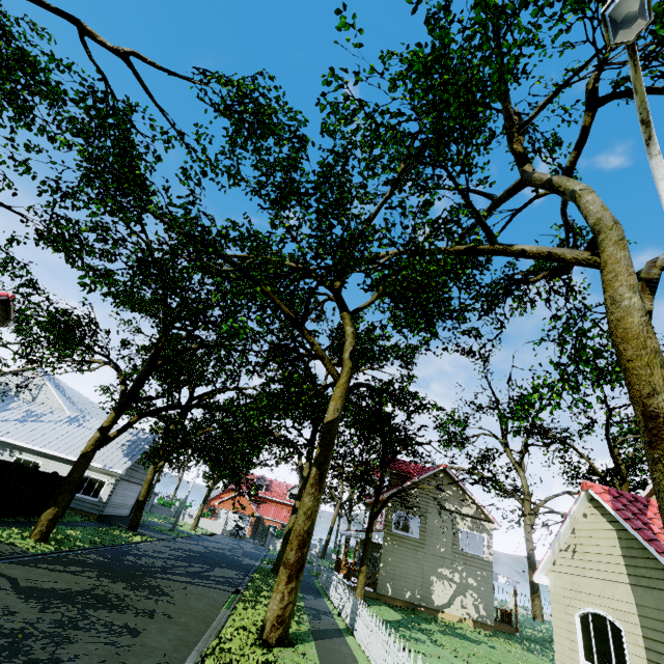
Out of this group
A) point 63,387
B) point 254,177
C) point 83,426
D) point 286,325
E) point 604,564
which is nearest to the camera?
point 604,564

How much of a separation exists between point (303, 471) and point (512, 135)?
25.5 meters

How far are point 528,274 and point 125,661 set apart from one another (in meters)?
18.1

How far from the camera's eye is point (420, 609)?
2184 cm

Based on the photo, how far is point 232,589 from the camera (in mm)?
14711

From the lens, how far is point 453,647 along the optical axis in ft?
46.9

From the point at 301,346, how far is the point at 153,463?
12.6 meters

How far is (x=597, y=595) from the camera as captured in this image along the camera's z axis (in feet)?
37.2

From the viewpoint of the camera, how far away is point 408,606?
71.7 feet

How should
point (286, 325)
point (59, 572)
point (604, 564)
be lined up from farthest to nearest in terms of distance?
1. point (286, 325)
2. point (604, 564)
3. point (59, 572)

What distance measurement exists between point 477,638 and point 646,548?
1285cm

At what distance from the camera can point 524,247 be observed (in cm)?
1275

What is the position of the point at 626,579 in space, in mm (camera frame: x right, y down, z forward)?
(9372, 7884, 10578)

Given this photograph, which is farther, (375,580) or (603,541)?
(375,580)

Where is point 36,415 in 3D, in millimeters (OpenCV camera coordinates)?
(-24199, 6847, 27219)

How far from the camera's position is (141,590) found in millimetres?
10867

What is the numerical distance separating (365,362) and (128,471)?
20.2 meters

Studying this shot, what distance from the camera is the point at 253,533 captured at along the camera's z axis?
5312 cm

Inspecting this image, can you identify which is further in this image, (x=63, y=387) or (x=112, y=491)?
(x=63, y=387)

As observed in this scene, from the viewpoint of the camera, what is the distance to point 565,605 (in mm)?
12406

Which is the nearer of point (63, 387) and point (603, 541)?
point (603, 541)

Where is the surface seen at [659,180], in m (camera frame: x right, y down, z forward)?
(4.48, -2.08, 4.55)

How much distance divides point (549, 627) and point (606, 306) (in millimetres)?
43724
